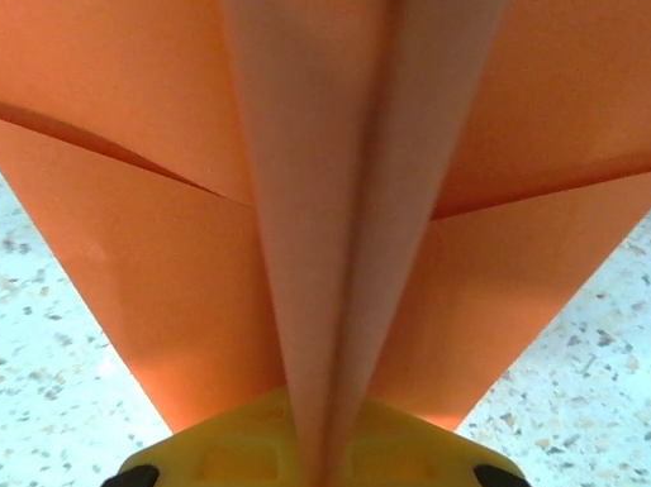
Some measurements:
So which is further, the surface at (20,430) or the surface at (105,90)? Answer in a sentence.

The surface at (20,430) lies farther out.

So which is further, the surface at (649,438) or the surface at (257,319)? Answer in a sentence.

The surface at (649,438) lies farther out.

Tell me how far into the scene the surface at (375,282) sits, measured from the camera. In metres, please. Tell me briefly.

Close to 0.073m.

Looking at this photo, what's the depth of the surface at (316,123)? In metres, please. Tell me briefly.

0.066m.

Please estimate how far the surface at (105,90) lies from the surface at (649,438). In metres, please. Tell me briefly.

roughly 0.122m

